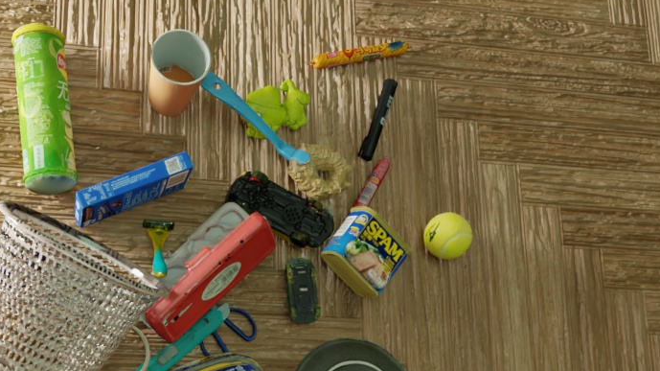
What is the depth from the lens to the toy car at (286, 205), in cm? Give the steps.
Edge pixels: (234, 180), (328, 237)
Real size across the line of sight ≈ 15.1 cm
Size in pixels = sqrt((328 - 234)^2 + (237 - 180)^2) = 110 px
Focal length ≈ 880 px
Depth = focal length * real size / size in pixels = 880 * 15.1 / 110 = 120.8 cm
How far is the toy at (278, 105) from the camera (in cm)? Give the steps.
Edge pixels: (245, 100), (310, 100)
Real size across the line of sight ≈ 9.3 cm
Size in pixels = 310 - 245 = 65 px
Depth = focal length * real size / size in pixels = 880 * 9.3 / 65 = 125.9 cm
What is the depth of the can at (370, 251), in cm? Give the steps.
Edge pixels: (387, 223), (343, 281)
Real size across the line of sight ≈ 9.9 cm
Size in pixels = sqrt((387 - 343)^2 + (281 - 223)^2) = 73 px
Depth = focal length * real size / size in pixels = 880 * 9.9 / 73 = 119.3 cm
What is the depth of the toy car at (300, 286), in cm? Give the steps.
Edge pixels: (297, 257), (306, 324)
Real size across the line of sight ≈ 9.1 cm
Size in pixels = sqrt((306 - 297)^2 + (324 - 257)^2) = 68 px
Depth = focal length * real size / size in pixels = 880 * 9.1 / 68 = 117.8 cm
